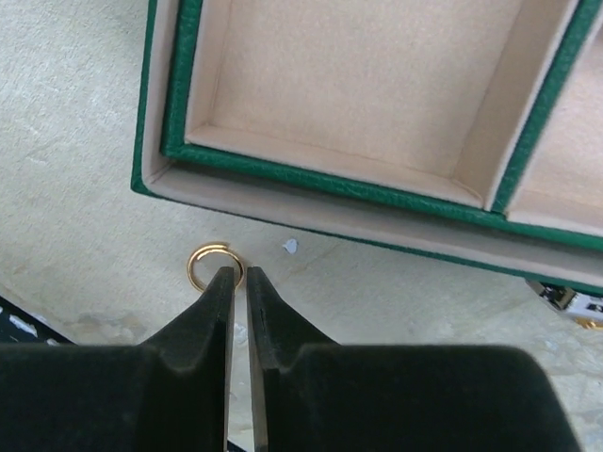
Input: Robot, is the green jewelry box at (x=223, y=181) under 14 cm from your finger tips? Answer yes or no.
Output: yes
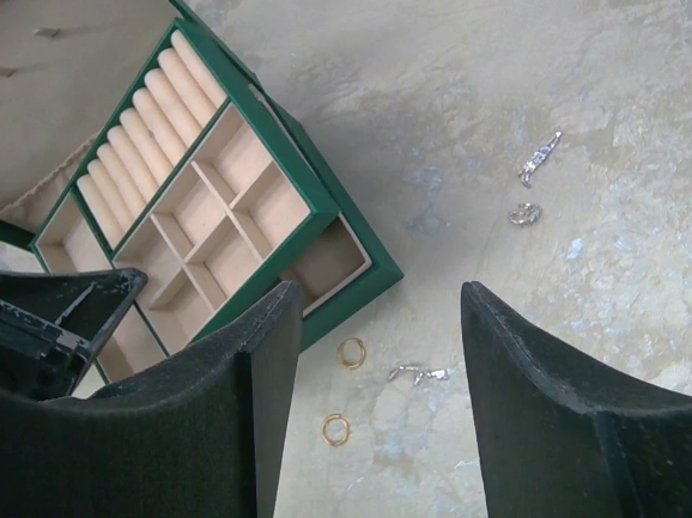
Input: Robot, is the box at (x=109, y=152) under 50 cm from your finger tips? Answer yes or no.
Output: yes
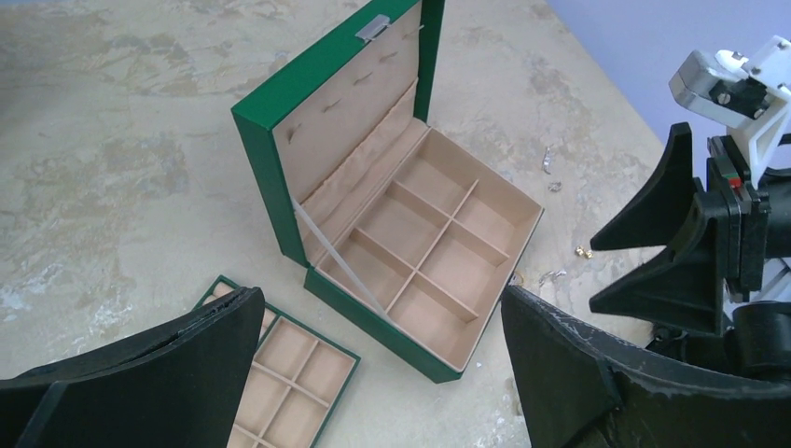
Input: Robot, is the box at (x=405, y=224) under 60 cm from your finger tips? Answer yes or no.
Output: yes
